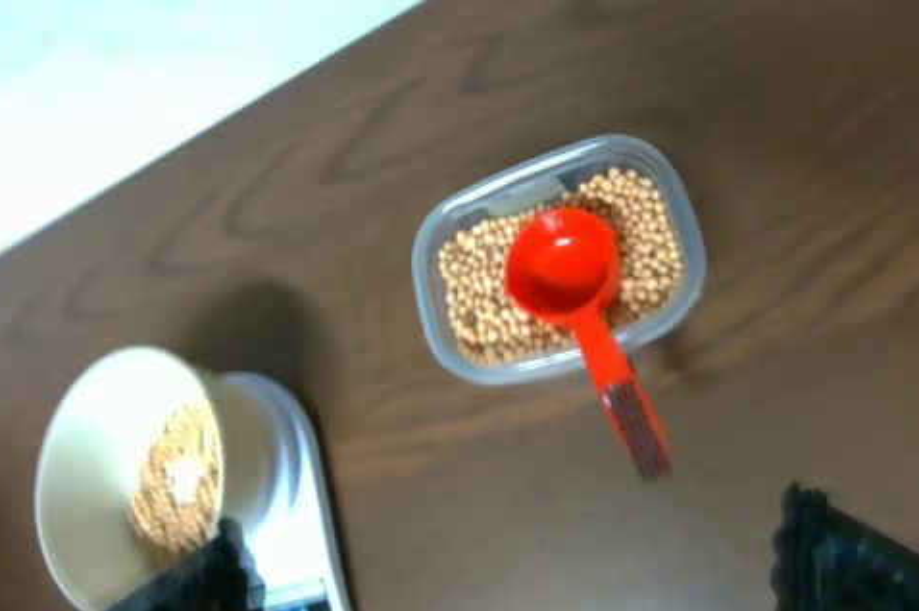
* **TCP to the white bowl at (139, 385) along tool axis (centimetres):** 31
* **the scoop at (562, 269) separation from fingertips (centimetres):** 27
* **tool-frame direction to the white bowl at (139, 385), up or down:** down
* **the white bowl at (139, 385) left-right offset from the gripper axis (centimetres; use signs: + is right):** -25
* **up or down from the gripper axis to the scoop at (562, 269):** down
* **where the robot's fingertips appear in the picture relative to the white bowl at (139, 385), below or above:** below
